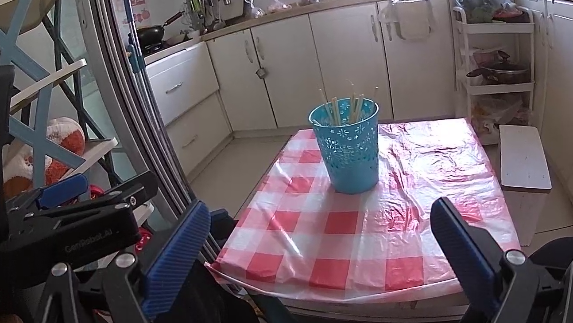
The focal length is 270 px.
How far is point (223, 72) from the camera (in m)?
1.677
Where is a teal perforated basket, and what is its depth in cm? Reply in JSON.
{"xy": [348, 146], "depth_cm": 47.5}
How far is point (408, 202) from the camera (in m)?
0.472
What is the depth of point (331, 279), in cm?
35.3
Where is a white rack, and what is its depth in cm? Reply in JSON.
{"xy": [462, 44], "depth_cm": 110.7}
